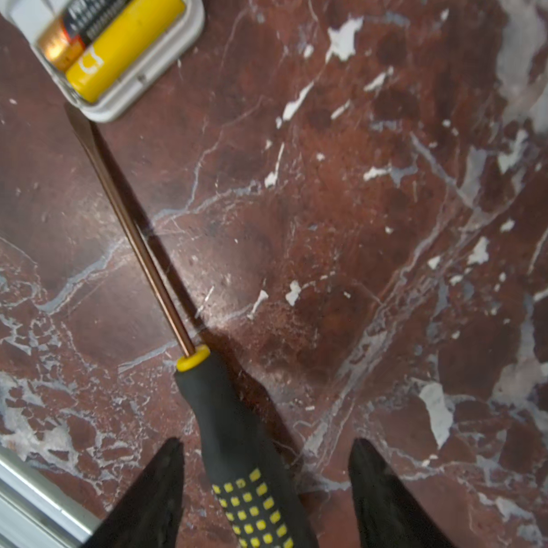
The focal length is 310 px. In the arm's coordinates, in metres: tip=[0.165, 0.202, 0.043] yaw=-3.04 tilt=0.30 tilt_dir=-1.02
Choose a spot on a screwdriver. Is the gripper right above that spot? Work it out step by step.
Screwdriver: pixel (245, 466)
Spot straight below the gripper: (270, 386)
Error right in the picture: about -0.007 m
Error up in the picture: about -0.019 m
Picture right, in the arm's axes = (cos(yaw), sin(yaw)) = (cos(-3.04), sin(-3.04)) = (-0.995, -0.101)
Picture up, in the arm's axes = (-sin(yaw), cos(yaw)) = (0.101, -0.995)
Move = error right * picture right + error up * picture up = -0.007 * (-0.995, -0.101) + (-0.019) * (0.101, -0.995) = (0.005, 0.020) m
Goal = tip + move = (0.165, 0.202) + (0.005, 0.020) = (0.170, 0.222) m
Distance to move = sqrt(0.005^2 + 0.020^2) = 0.021 m
Lined up (within 0.02 m)? 0.021 >= 0.02, so no
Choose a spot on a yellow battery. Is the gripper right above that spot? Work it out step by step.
Yellow battery: pixel (141, 23)
Spot straight below the gripper: (270, 386)
Error right in the picture: about -0.039 m
Error up in the picture: about 0.121 m
Picture right, in the arm's axes = (cos(yaw), sin(yaw)) = (cos(-3.04), sin(-3.04)) = (-0.995, -0.101)
Picture up, in the arm's axes = (-sin(yaw), cos(yaw)) = (0.101, -0.995)
Move = error right * picture right + error up * picture up = -0.039 * (-0.995, -0.101) + 0.121 * (0.101, -0.995) = (0.051, -0.116) m
Goal = tip + move = (0.165, 0.202) + (0.051, -0.116) = (0.216, 0.086) m
Distance to move = sqrt(0.051^2 + (-0.116)^2) = 0.127 m
Lined up (within 0.02 m)? 0.127 >= 0.02, so no
